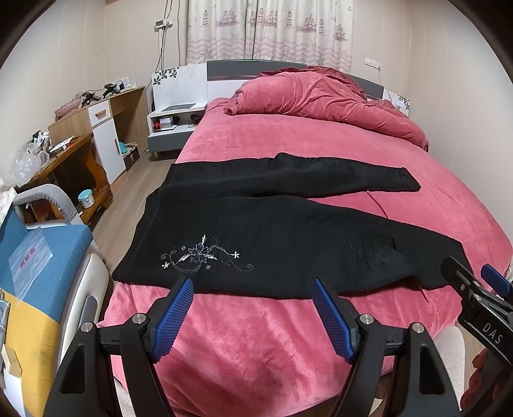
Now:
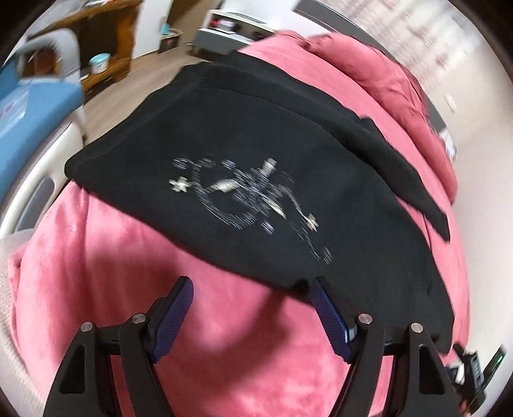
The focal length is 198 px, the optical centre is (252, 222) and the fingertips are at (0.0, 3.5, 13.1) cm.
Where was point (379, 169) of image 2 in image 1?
[291, 192]
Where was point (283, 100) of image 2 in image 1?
[204, 194]
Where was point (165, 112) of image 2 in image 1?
[147, 235]
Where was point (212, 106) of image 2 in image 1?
[167, 221]
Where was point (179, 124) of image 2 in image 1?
[156, 238]
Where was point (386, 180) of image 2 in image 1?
[302, 195]
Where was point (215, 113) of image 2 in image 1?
[170, 224]
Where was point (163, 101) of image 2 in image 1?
[146, 227]
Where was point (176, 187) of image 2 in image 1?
[164, 267]
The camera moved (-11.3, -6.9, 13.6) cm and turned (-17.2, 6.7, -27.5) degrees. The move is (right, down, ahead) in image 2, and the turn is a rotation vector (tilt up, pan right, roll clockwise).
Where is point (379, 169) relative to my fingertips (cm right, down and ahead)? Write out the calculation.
Match in image 1: (291, 192)
Lens distortion: too large to triangulate
Depth ≈ 23.1 cm
Right of the camera ≈ 17.9 cm
Down from the camera ≈ -7.5 cm
Offset = (right, down, depth) - fingertips = (17.9, -7.5, 23.1) - (0.0, 3.5, 13.1) = (17.9, -11.0, 10.0) cm
Would the fingertips close on that exact spot? no
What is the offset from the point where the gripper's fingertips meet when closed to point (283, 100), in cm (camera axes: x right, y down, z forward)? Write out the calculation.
Match in image 1: (204, 194)
Lens distortion: too large to triangulate
Depth ≈ 19.7 cm
Right of the camera ≈ 3.6 cm
Down from the camera ≈ -14.3 cm
Offset = (right, down, depth) - fingertips = (3.6, -14.3, 19.7) - (0.0, 3.5, 13.1) = (3.6, -17.8, 6.6) cm
Would the fingertips close on that exact spot? no
